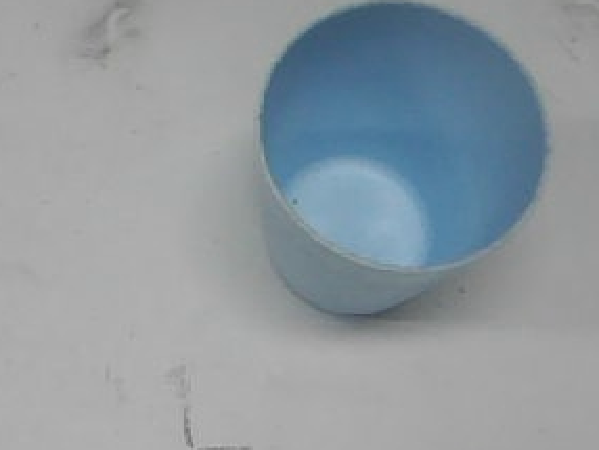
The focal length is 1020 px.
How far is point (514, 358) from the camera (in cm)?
33.1
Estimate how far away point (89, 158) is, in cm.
34.3
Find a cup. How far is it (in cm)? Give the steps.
Position in the image: (398, 126)
Opposite edges: (262, 162), (544, 150)
Span in pixels = sqrt((544 - 262)^2 + (162 - 150)^2) = 282 px
Real span: about 8.6 cm
Distance = focal length * real span / span in pixels = 1020 * 8.6 / 282 = 31.1 cm
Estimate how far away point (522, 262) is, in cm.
34.2
